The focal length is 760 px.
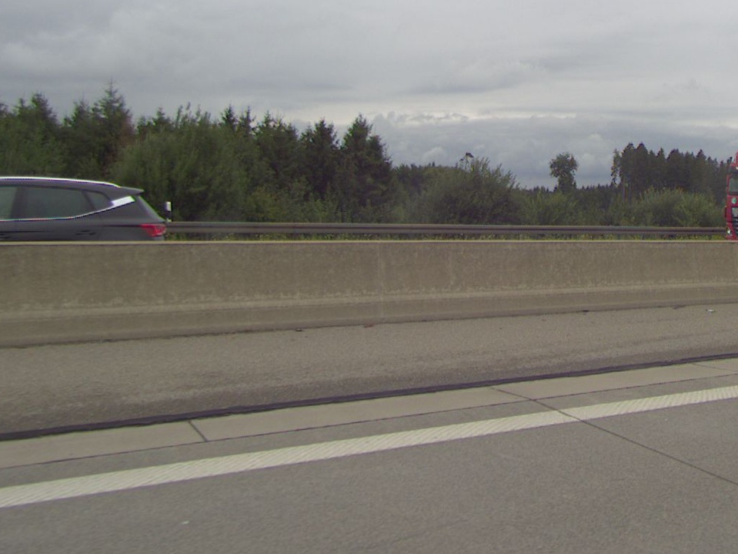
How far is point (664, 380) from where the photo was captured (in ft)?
21.2

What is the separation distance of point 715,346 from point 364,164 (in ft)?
164

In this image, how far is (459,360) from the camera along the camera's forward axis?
282 inches

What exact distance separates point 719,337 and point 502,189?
45.3 meters

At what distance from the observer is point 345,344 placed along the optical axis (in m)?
7.67

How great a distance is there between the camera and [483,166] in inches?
2056

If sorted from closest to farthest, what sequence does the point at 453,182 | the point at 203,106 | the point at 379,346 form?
the point at 379,346 → the point at 203,106 → the point at 453,182

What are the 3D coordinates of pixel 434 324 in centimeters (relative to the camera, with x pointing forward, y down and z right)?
(863, 51, 75)

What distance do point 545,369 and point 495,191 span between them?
148 feet

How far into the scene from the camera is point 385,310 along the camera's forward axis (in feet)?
28.7

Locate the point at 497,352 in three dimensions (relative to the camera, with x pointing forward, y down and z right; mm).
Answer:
(7594, 729, 1300)

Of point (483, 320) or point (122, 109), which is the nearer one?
point (483, 320)

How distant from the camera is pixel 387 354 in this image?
7431 millimetres

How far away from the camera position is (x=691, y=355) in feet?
25.3

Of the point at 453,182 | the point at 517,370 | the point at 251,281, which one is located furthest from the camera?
the point at 453,182

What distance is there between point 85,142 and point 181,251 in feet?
164

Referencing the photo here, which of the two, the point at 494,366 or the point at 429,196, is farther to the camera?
the point at 429,196

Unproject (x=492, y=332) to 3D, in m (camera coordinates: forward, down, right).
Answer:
(8.27, 0.59, 1.36)

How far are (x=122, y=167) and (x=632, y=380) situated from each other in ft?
134

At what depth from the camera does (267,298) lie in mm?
8259

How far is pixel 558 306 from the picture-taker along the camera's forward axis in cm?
961

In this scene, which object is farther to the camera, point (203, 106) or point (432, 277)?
point (203, 106)

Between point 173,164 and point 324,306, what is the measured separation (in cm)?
3626
